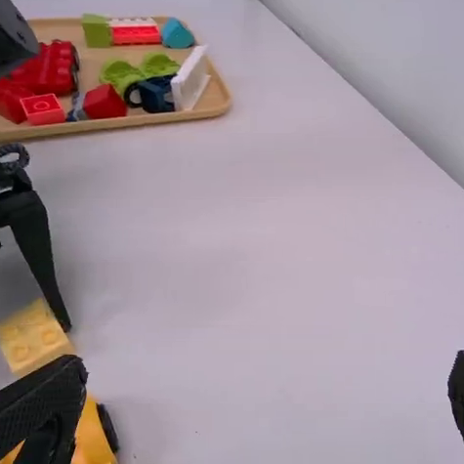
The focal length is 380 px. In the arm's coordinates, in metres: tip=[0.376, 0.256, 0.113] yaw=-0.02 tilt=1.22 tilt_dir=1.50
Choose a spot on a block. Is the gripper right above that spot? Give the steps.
Block: pixel (33, 339)
Spot straight below the gripper: below the picture
Gap right in the picture ~ -0.124 m
Gap up in the picture ~ 0.071 m
Picture right, in the arm's axes = (cos(yaw), sin(yaw)) = (cos(-0.02), sin(-0.02)) = (1.000, -0.020)
Picture up, in the arm's axes = (-sin(yaw), cos(yaw)) = (0.020, 1.000)
Move = gap right * picture right + gap up * picture up = -0.124 * (1.000, -0.020) + 0.071 * (0.020, 1.000) = (-0.123, 0.073) m
New position = tip + move = (0.376, 0.256) + (-0.123, 0.073) = (0.253, 0.329) m
Distance to move = sqrt((-0.123)**2 + 0.073**2) = 0.143 m
Lined up (within 0.02 m)? 0.143 >= 0.02, so no
